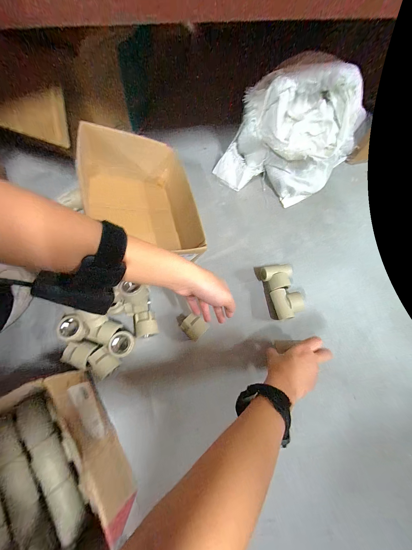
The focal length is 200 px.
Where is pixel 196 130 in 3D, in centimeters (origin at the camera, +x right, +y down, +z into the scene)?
(-3.0, -44.8, 61.7)

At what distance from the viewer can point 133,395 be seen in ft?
1.239

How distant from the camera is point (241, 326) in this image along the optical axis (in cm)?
42.9

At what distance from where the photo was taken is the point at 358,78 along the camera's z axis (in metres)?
0.392

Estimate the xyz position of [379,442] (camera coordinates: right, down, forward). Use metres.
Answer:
(0.319, 0.308, 0.364)

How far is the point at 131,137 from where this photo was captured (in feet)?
1.379

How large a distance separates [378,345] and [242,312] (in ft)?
0.960

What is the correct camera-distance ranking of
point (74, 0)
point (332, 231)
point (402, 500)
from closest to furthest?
1. point (74, 0)
2. point (402, 500)
3. point (332, 231)

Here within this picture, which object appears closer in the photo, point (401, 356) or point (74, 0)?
point (74, 0)

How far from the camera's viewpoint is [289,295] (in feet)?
1.385

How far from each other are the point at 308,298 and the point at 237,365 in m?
0.220

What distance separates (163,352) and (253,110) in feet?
1.897

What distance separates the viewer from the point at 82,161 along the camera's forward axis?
42.5 cm

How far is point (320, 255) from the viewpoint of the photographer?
48.7 cm

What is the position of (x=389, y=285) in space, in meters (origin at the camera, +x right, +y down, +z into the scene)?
(0.423, 0.024, 0.458)

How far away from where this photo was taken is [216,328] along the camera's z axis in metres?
0.430

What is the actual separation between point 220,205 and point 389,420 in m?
0.580

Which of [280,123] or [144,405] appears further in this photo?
[280,123]

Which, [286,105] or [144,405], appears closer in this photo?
[144,405]

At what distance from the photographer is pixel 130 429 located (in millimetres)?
356

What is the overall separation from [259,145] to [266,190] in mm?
110

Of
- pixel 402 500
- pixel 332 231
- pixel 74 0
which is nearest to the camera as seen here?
pixel 74 0

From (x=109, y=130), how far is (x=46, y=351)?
0.452m
